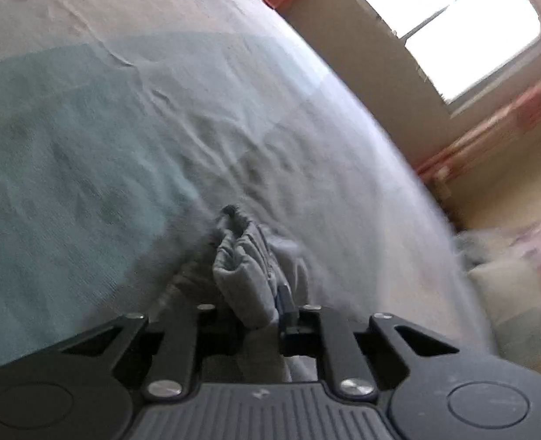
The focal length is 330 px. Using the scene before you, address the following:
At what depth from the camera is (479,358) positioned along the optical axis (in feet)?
0.198

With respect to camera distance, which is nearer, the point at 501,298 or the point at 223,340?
the point at 223,340

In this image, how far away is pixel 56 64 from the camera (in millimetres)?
174

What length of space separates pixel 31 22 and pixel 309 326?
0.281m

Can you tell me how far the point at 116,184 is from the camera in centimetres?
17.5

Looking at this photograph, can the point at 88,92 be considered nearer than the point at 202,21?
Yes

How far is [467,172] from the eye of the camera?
7.358 feet

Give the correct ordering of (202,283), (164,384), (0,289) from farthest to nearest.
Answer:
(202,283), (0,289), (164,384)

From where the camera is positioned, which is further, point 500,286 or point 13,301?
point 500,286

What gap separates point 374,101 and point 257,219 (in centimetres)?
226.1

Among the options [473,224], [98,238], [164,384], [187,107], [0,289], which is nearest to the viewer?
[164,384]

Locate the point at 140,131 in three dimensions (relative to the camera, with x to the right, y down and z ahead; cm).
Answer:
(-9.1, -6.2, 21.2)

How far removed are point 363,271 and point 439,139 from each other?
90.81 inches

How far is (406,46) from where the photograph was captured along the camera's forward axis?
80.44 inches

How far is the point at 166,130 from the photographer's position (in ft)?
0.771

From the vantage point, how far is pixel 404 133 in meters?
2.270

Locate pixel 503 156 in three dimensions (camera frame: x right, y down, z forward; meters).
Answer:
(1.855, -0.494, 2.089)

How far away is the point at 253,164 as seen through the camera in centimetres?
30.8

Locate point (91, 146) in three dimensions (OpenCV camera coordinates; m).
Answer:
(-0.107, -0.044, 0.171)

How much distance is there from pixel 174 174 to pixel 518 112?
2.627 metres

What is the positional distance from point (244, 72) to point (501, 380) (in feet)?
1.501

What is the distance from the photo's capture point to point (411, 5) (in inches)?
74.74

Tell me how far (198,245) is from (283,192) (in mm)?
141
